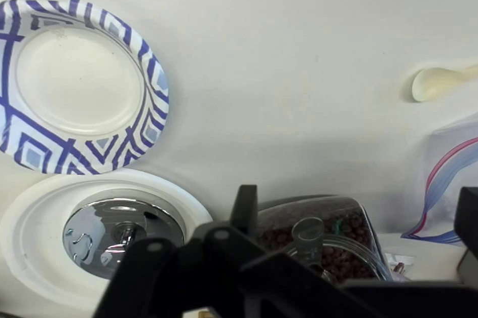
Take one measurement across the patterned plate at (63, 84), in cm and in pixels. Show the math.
Actual span ≈ 14.5 cm
Opposite edges: (63, 1), (63, 173)
Span in the image = 173 − 1 = 172 px
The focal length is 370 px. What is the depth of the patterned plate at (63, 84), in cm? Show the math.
Distance = focal length × actual span / span in the image = 370 × 14.5 / 172 = 31.2 cm
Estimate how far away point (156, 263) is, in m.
0.100
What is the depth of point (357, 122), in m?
0.400
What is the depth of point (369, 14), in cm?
34.1
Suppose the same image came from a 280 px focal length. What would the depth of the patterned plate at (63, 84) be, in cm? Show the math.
Distance = focal length × actual span / span in the image = 280 × 14.5 / 172 = 23.6 cm
